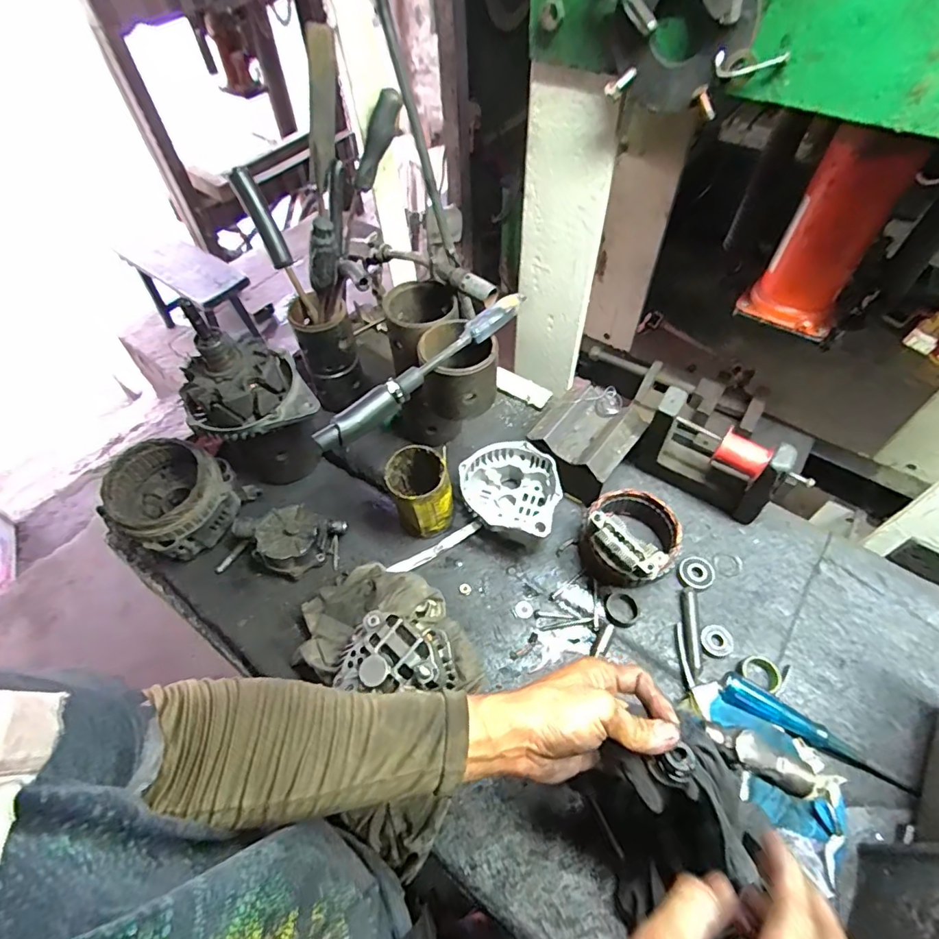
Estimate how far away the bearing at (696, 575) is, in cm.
62.5
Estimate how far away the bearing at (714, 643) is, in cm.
57.9
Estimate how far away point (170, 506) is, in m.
0.607
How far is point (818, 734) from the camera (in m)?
0.496
